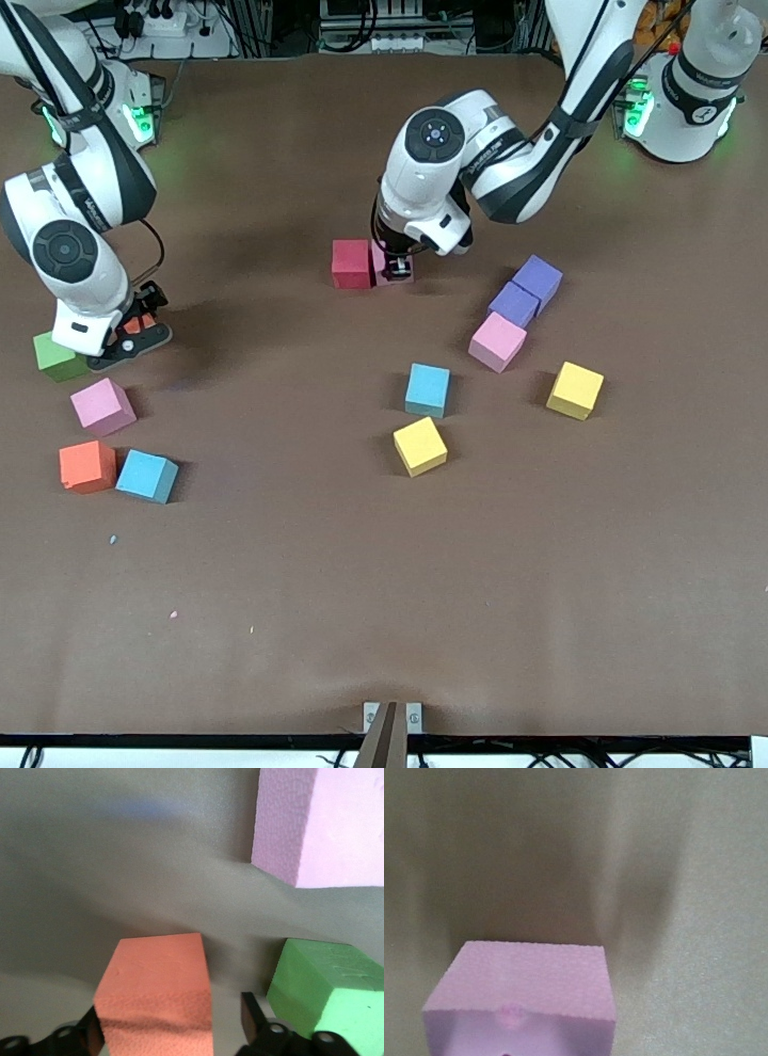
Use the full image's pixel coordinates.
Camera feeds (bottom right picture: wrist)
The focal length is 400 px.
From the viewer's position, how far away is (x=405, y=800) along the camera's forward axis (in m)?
0.16

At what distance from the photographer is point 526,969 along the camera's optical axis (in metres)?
0.14

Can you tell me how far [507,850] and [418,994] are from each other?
0.272 ft

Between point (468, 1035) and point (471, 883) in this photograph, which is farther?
point (471, 883)

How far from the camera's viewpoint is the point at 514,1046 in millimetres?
119

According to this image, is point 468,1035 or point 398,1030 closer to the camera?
point 468,1035

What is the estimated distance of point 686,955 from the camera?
6.73 inches

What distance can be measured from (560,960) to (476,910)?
0.05 meters

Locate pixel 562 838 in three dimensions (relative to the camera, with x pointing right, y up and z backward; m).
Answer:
(-0.006, 0.029, -0.163)

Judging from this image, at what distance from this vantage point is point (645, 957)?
0.567 feet

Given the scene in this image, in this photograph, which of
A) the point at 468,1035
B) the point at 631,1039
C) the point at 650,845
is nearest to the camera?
the point at 468,1035

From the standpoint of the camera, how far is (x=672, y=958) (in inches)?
6.77

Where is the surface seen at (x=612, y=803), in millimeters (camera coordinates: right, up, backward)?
(14, 41, -158)

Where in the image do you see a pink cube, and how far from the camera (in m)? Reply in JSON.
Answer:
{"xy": [522, 1045], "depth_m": 0.119}

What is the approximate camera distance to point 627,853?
0.16 m

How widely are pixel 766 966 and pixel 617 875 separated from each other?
7.2 centimetres

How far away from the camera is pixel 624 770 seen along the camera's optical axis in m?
0.15
